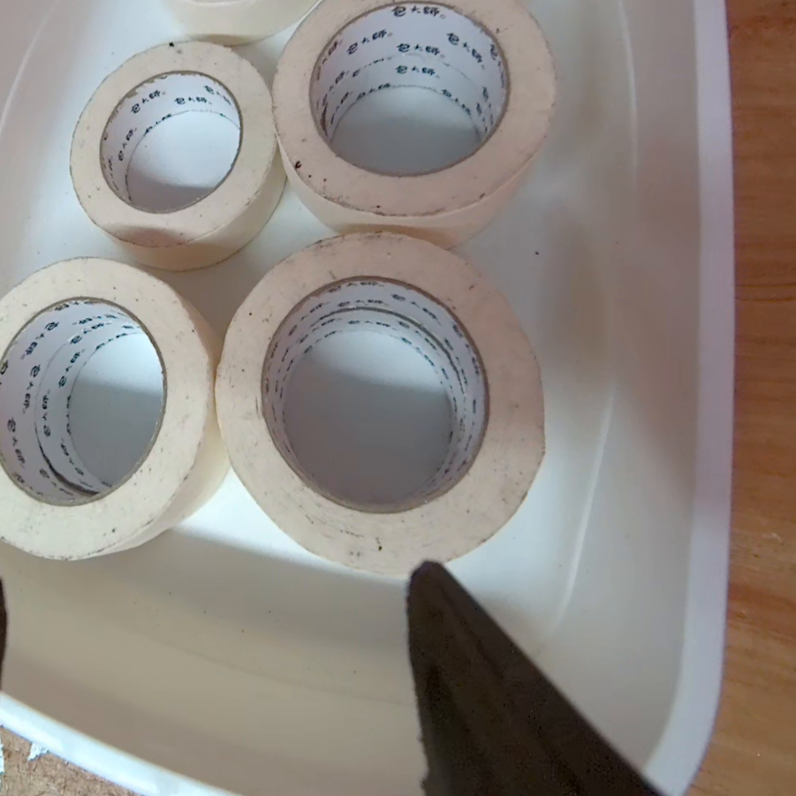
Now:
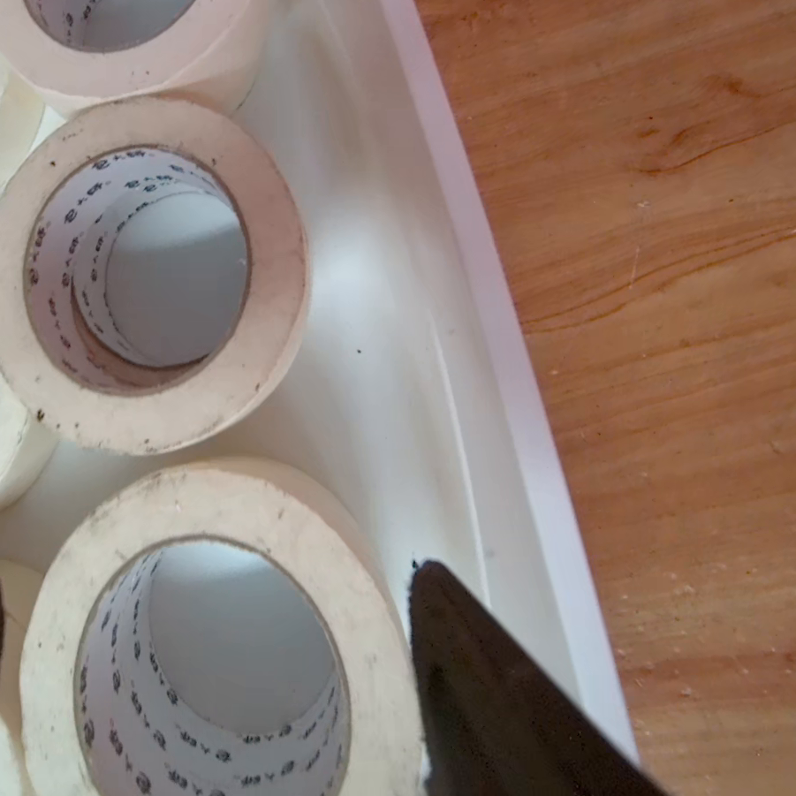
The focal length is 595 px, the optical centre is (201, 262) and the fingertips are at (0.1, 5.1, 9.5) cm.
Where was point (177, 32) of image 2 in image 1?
out of view
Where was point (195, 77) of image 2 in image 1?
out of view
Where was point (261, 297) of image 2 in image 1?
[505, 136]
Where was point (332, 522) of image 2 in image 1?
[507, 315]
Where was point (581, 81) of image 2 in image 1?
out of view
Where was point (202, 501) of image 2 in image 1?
[410, 259]
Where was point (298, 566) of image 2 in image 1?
[475, 325]
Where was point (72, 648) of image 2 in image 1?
[274, 324]
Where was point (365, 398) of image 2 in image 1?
[528, 289]
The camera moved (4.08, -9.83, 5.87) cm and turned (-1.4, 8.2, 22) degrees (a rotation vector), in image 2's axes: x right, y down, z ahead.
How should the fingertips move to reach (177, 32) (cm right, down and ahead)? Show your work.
Match in image 1: out of view, so can't triangulate
Depth ≈ 21.3 cm
Right of the camera ≈ -0.9 cm
Down from the camera ≈ -7.7 cm
From the fingertips = (right, down, depth) − fingertips = (-0.9, -7.7, 21.3) − (0.1, 5.1, 9.5) = (-1.0, -12.8, 11.8) cm
Is that point where the fingertips would close? no
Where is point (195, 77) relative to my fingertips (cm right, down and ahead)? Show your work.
Match in image 1: out of view, so can't triangulate
Depth ≈ 21.5 cm
Right of the camera ≈ -0.2 cm
Down from the camera ≈ -6.2 cm
From the fingertips = (right, down, depth) − fingertips = (-0.2, -6.2, 21.5) − (0.1, 5.1, 9.5) = (-0.3, -11.3, 12.0) cm
Is that point where the fingertips would close? no
